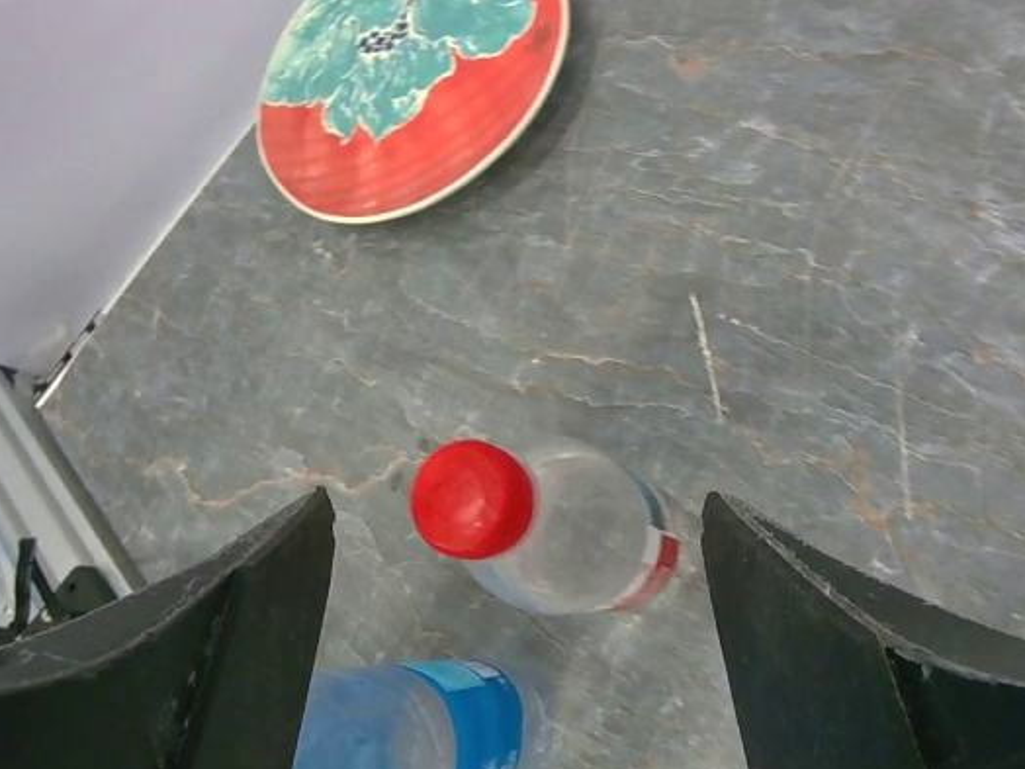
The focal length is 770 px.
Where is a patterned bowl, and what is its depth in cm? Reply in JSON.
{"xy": [417, 63], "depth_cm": 48.2}
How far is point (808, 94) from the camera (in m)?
0.385
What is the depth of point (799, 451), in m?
0.342
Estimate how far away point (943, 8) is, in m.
0.370
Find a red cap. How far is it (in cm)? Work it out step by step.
Location: (474, 501)
Opposite edges: (411, 500), (533, 500)
Size in the image = 533 − 411 = 122 px
Real size ≈ 3.3 cm
Depth = focal length × real size / size in the image = 770 × 3.3 / 122 = 20.8 cm
